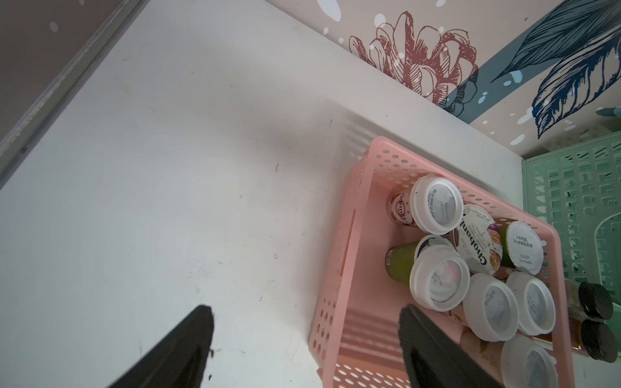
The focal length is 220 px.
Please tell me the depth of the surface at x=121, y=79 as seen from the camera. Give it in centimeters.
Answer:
about 26.7 centimeters
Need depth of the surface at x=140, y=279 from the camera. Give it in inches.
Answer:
about 8.9 inches
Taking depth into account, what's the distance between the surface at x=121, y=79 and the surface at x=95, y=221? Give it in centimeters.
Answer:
about 16.3 centimeters
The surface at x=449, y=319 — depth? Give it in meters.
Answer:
about 0.328 meters
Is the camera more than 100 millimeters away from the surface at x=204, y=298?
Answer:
yes
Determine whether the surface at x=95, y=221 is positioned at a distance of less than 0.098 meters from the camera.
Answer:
no
